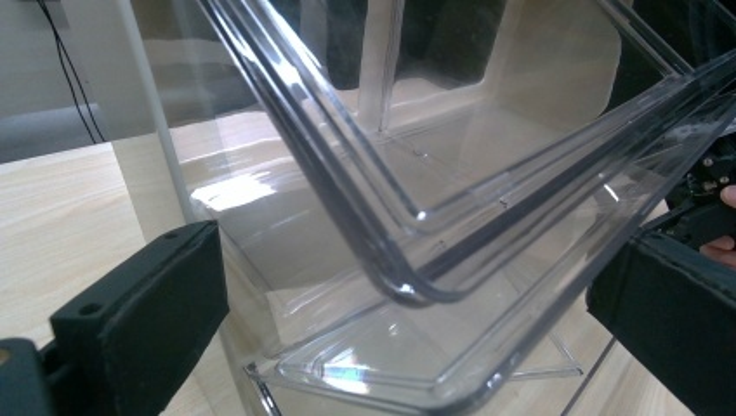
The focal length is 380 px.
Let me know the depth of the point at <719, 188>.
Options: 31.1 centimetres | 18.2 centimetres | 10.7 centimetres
31.1 centimetres
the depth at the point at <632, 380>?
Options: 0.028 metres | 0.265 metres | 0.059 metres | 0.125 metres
0.265 metres
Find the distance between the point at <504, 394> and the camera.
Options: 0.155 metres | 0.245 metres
0.245 metres
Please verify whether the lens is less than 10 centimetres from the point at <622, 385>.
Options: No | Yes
No
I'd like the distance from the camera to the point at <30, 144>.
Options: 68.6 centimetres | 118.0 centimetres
118.0 centimetres
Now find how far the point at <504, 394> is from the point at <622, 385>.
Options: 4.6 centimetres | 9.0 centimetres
9.0 centimetres
